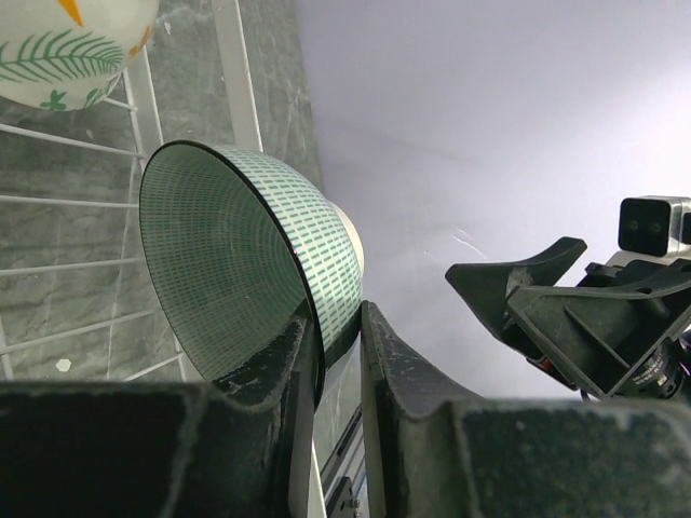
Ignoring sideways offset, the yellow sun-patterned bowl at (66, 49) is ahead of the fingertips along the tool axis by 7 centimetres.
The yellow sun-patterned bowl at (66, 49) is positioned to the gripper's left.
